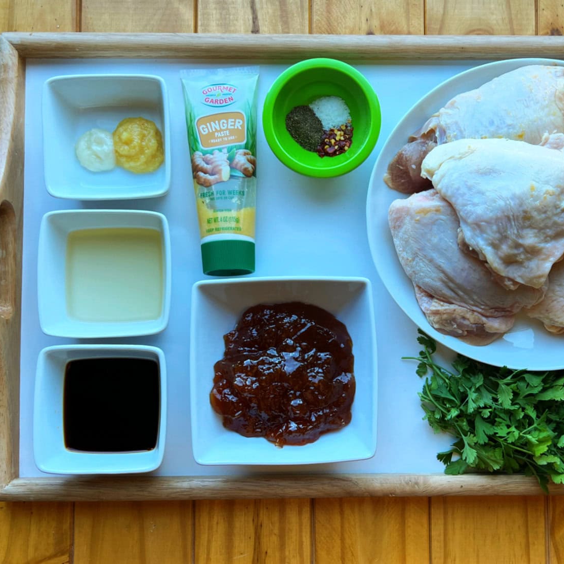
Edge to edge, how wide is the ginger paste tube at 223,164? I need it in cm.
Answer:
About 5.2 centimetres
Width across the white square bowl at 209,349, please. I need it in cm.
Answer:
About 14.9 centimetres
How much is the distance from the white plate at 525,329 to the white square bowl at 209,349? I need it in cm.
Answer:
About 25.7 centimetres
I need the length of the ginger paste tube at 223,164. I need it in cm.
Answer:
About 16.6 centimetres
